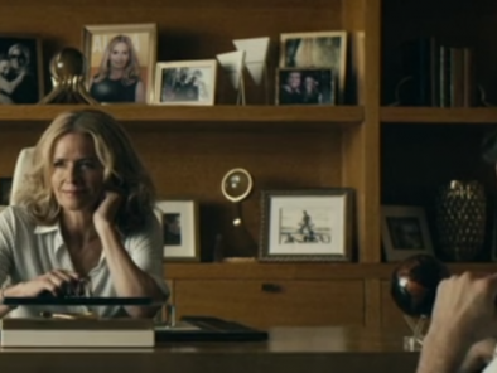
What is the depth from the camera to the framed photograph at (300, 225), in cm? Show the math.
Edge pixels: (260, 225), (352, 224)
Physical size parallel to the image plane ≈ 27.9 cm
Apparent size = √((352 - 260)² + (225 - 224)²) = 92 px
Focal length ≈ 1570 px
Distance from the camera = focal length × physical size / apparent size = 1570 × 27.9 / 92 = 476.1 cm
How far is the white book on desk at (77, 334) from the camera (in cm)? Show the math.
Edge pixels: (0, 332), (154, 332)
Physical size parallel to the image plane ≈ 25.8 cm
Apparent size = 154 - 0 = 154 px
Distance from the camera = focal length × physical size / apparent size = 1570 × 25.8 / 154 = 263.0 cm
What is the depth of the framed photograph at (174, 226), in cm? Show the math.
Edge pixels: (177, 199), (177, 259)
Physical size parallel to the image plane ≈ 18.5 cm
Apparent size = 259 - 199 = 60 px
Distance from the camera = focal length × physical size / apparent size = 1570 × 18.5 / 60 = 484.1 cm
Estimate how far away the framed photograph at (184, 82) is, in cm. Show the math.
Edge pixels: (153, 83), (216, 83)
Physical size parallel to the image plane ≈ 19.2 cm
Apparent size = 216 - 153 = 63 px
Distance from the camera = focal length × physical size / apparent size = 1570 × 19.2 / 63 = 478.5 cm
